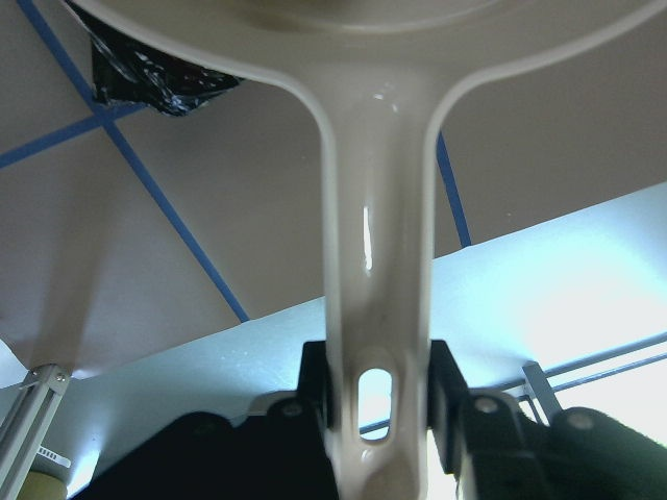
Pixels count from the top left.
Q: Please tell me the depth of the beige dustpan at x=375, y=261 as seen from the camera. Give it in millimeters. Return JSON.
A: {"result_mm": 142}
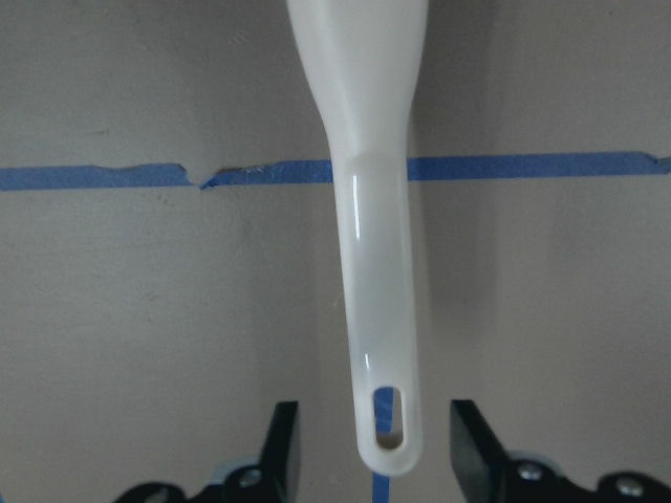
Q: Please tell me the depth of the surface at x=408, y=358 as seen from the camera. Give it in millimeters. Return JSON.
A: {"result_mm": 151}
